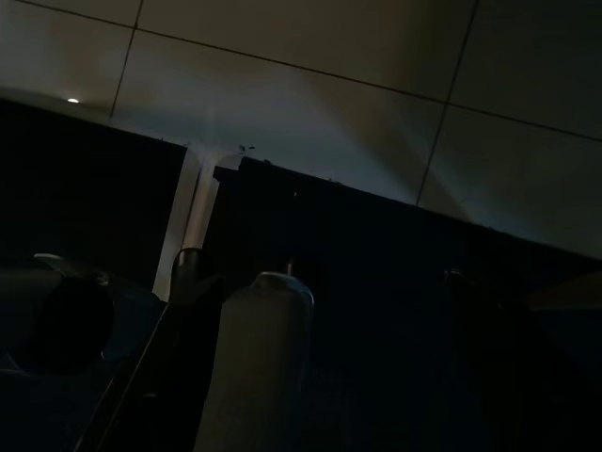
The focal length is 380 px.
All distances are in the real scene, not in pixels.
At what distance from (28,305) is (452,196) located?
570 millimetres

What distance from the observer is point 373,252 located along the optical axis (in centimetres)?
63.3

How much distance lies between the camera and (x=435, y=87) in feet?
2.034

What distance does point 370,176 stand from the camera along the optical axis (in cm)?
63.4

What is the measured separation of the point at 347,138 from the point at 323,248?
18.7 cm

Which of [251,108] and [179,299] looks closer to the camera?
[179,299]

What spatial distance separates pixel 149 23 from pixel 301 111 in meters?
0.322

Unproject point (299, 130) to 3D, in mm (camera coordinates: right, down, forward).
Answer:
(-1, -155, 646)

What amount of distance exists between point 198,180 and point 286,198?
0.160 meters

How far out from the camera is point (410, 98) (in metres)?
0.626

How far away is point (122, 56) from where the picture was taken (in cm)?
68.7

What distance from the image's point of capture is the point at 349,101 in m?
0.637

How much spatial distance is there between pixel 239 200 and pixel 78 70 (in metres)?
0.386

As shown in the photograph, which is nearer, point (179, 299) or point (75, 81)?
point (179, 299)

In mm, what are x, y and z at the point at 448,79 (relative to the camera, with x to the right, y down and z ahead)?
(240, -230, 617)

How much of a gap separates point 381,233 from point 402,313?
134 millimetres

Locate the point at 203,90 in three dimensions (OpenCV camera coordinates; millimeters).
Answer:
(-169, -229, 667)

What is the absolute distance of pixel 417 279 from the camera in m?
0.624

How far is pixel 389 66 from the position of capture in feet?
2.060

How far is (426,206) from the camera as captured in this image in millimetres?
624
